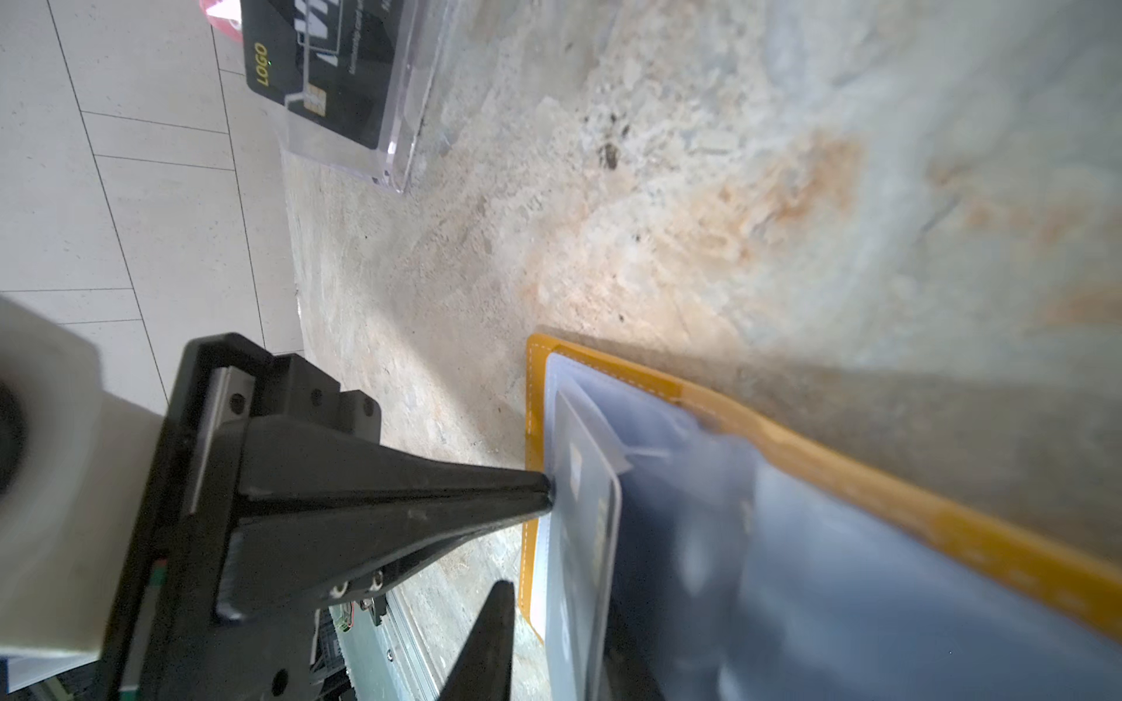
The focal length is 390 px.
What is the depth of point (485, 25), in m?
0.122
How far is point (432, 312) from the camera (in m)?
0.190
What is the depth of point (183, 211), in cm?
48.1
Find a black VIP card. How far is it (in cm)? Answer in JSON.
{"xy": [345, 30], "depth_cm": 15.2}
